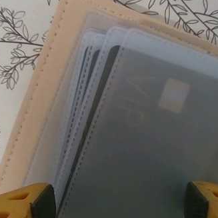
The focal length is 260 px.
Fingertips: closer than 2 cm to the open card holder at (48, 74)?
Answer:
No
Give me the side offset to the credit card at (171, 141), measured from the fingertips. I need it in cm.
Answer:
Right by 1.9 cm
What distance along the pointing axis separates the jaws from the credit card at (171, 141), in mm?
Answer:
10 mm
